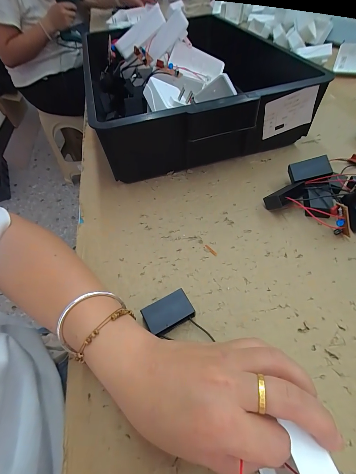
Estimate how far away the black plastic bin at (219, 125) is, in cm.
39.6
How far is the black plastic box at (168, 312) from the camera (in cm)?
23.0
